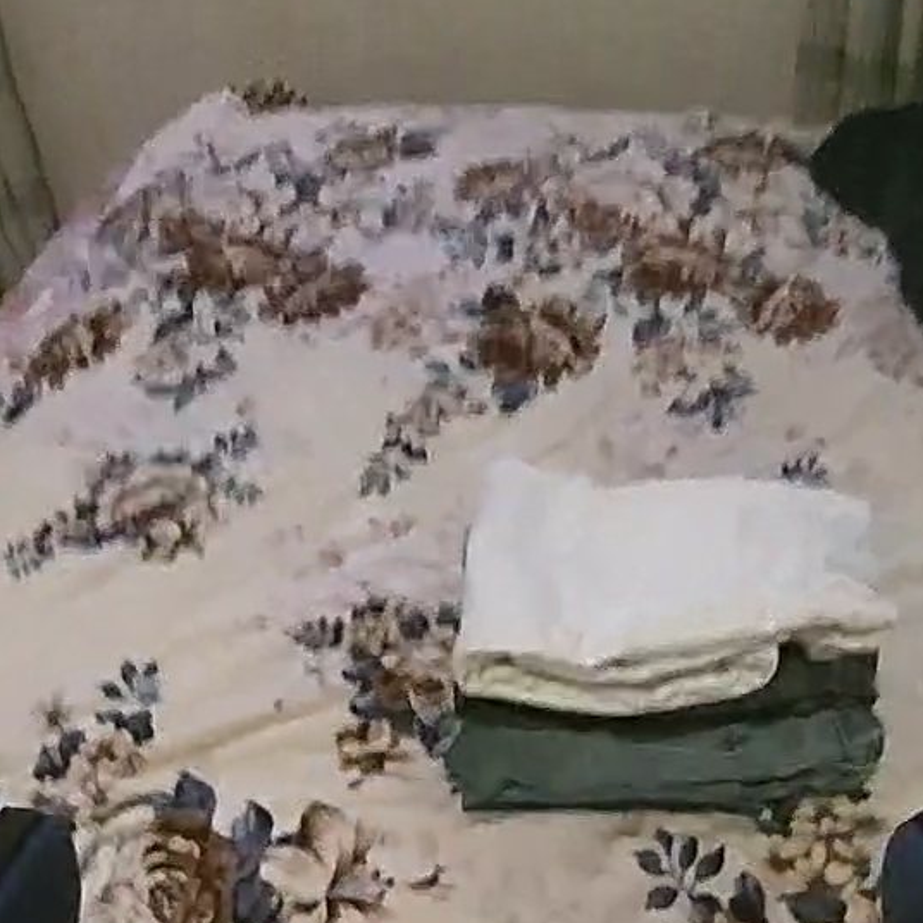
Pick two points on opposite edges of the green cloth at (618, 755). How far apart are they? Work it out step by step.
Physical size ≈ 31.1 cm
Edges: (452, 783), (873, 713)
Size in the image = √((873 - 452)² + (783 - 713)²) = 427 px
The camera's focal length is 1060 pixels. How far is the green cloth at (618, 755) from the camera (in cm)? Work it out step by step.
Distance from the camera = focal length · physical size / size in the image = 1060 · 31.1 / 427 = 77.2 cm
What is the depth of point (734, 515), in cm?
77.4
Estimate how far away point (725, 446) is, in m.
1.03
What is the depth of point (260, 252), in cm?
132.3
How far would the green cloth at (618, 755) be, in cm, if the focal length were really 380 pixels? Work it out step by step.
Distance from the camera = focal length · physical size / size in the image = 380 · 31.1 / 427 = 27.7 cm
